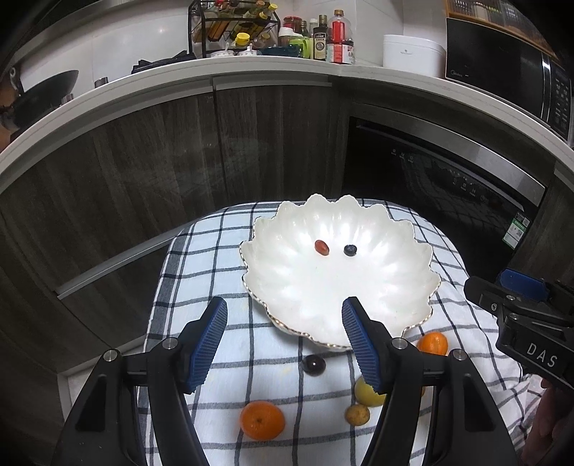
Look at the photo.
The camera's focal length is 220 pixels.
Estimate the camera's range to the small red fruit located at (321, 247).
Answer:
approx. 14.4 inches
Compute the depth of the dark grape located at (314, 365) in camera coordinates.
Answer:
approx. 8.7 inches
In this image, which is closer: the spot at pixel (270, 65) or the white scalloped plate located at (377, 286)?
Answer:
the white scalloped plate located at (377, 286)
Does the yellow-green fruit located at (367, 392) or the spot at pixel (205, 154) sit farther from the camera?
Answer:
the spot at pixel (205, 154)
From where this photo was taken, how far away is the blueberry located at (349, 250)?
Answer:
approx. 14.2 inches
